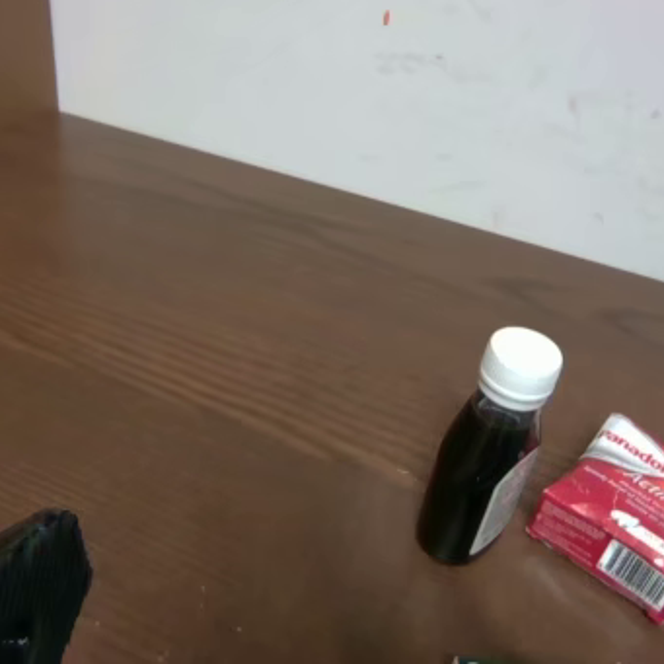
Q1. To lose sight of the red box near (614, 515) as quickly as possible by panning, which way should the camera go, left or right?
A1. left

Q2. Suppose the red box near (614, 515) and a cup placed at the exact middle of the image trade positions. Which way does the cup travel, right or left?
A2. right

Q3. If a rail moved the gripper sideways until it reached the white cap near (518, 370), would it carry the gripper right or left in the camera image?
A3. right

